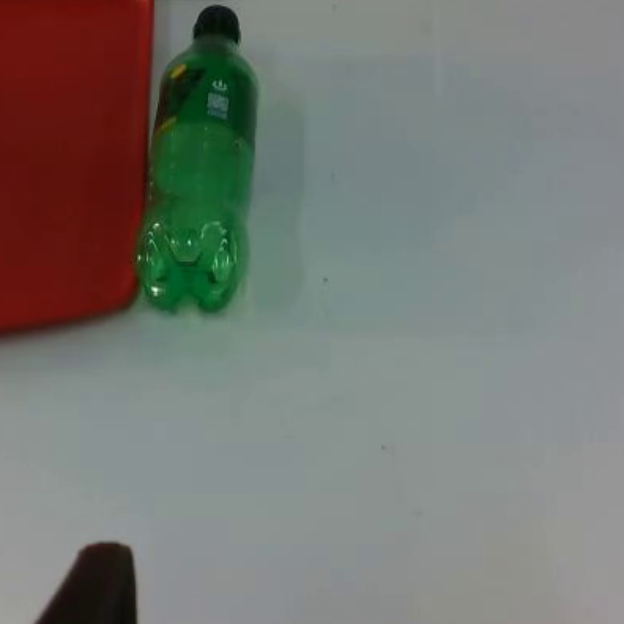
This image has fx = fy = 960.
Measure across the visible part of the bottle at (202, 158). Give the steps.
Physical span: about 5.8 cm
Opposite edges: (150, 151), (251, 165)
Span in pixels = sqrt((251 - 150)^2 + (165 - 151)^2) = 102 px
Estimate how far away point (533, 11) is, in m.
0.68
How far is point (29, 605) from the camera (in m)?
0.41
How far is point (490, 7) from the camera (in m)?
0.69
